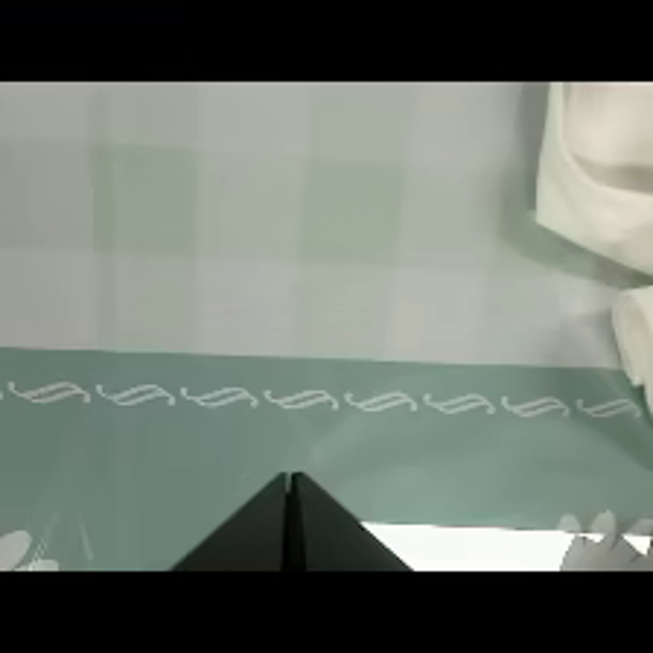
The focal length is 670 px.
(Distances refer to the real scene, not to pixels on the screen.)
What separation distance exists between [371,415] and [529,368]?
0.254 feet

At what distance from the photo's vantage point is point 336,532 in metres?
0.150

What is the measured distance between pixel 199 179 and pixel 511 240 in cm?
13.7

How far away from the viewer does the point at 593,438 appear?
0.334m

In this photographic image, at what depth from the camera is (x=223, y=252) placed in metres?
0.279

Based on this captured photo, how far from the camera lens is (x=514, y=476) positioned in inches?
13.26

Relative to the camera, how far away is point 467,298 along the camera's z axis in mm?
300

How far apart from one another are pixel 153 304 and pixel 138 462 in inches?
3.04

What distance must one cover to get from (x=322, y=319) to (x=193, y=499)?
0.108 m

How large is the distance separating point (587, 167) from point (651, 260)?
0.055m

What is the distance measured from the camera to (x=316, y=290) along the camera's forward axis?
28.9 centimetres

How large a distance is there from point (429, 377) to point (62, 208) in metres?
0.177

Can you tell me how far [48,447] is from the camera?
305 mm

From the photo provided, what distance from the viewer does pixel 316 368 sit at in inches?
12.01

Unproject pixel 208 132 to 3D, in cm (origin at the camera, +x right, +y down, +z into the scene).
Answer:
(-2.9, -8.9, 25.9)

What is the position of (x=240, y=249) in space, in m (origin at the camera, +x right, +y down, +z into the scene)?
(-0.018, -0.048, 0.279)

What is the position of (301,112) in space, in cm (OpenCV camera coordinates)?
(0.7, -9.8, 26.0)

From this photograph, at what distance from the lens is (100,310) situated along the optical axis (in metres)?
0.283
